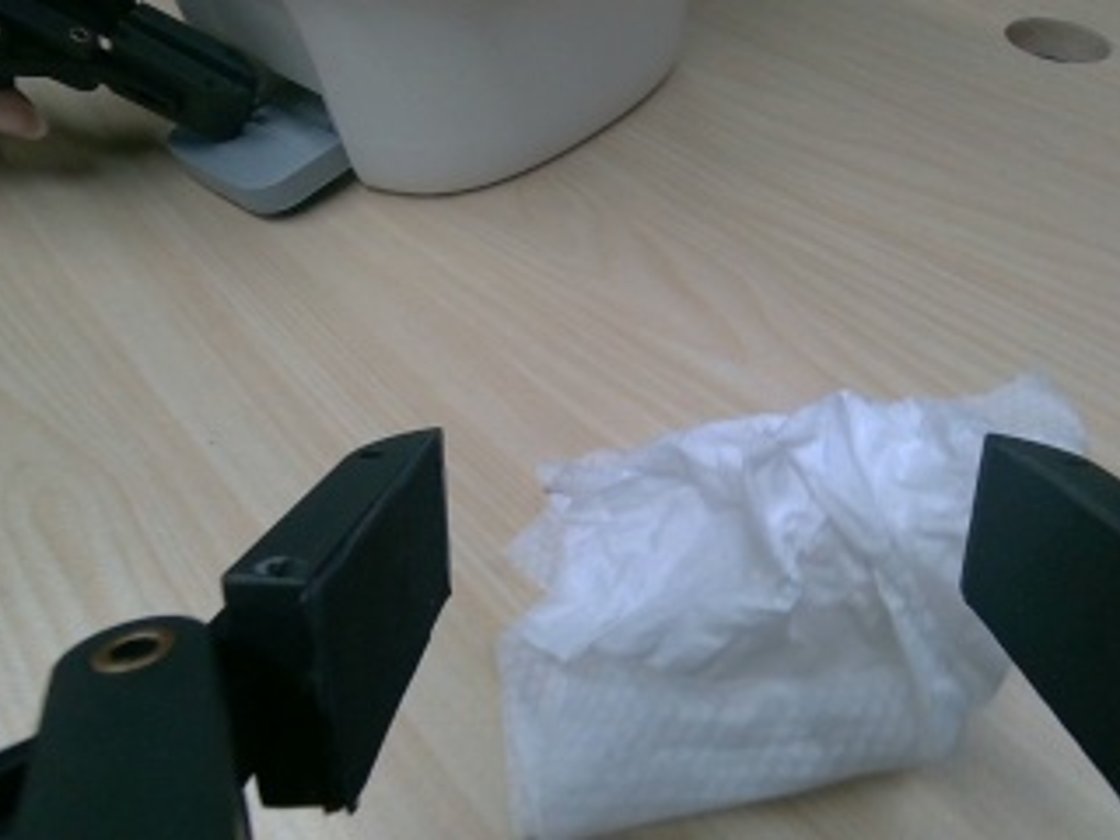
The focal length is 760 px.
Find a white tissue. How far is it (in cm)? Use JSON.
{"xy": [754, 656], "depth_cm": 14.1}
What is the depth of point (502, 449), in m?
0.20
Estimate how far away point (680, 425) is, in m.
0.21
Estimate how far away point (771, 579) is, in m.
0.14
